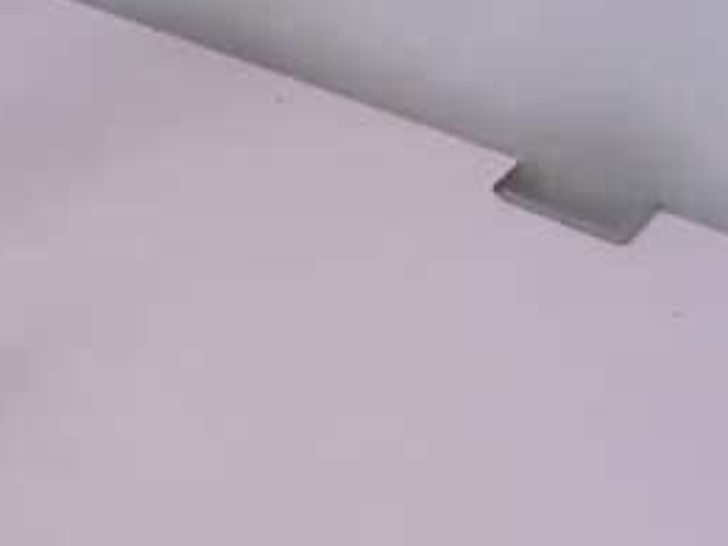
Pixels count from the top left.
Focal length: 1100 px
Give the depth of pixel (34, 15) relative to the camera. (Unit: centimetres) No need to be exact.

I'd say 64 centimetres.

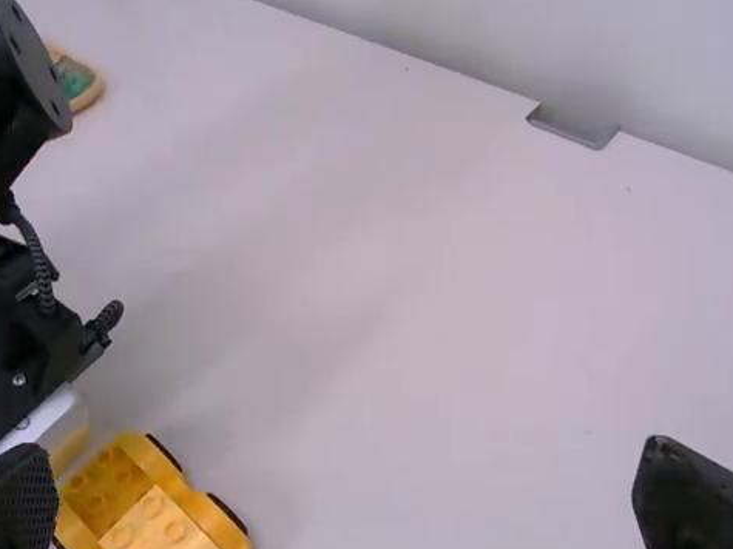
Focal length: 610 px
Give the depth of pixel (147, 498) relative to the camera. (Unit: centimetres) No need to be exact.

I'd say 26 centimetres.

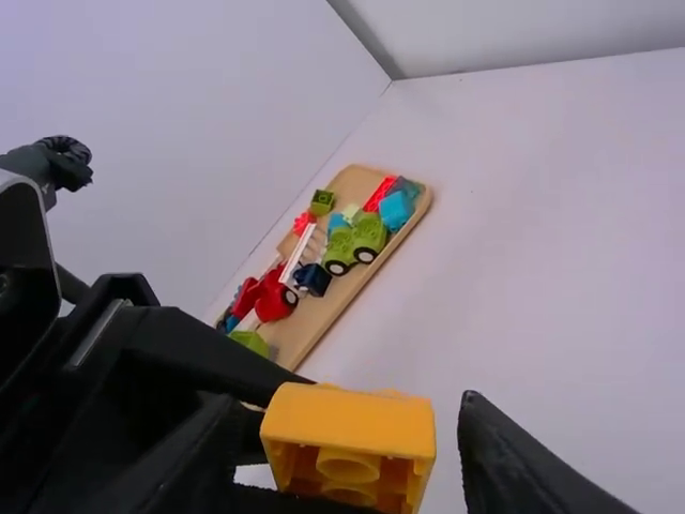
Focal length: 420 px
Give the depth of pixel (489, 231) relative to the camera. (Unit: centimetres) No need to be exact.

I'd say 40 centimetres.

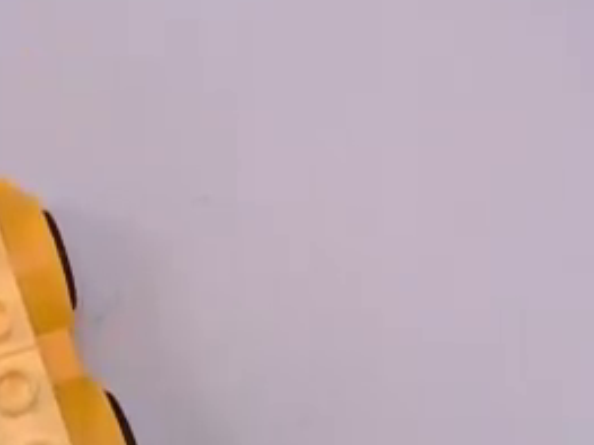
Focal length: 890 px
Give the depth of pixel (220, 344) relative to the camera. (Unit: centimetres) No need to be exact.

I'd say 24 centimetres.

